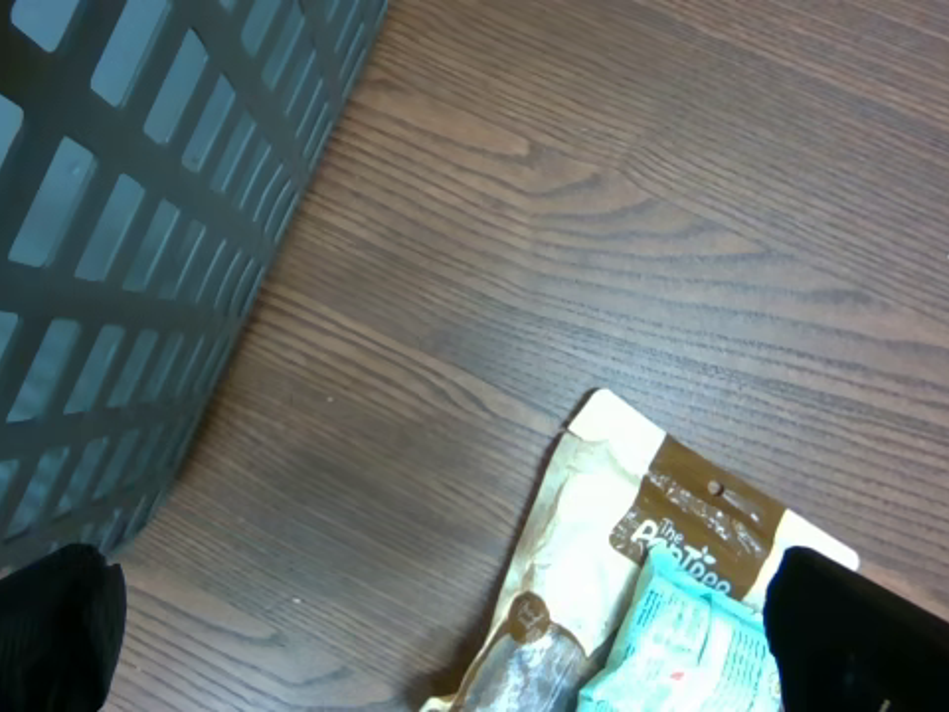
**Question:** What is the distance that the fingertips are from the grey basket at (4, 366)? Answer in inches.
**Answer:** roughly 4.3in

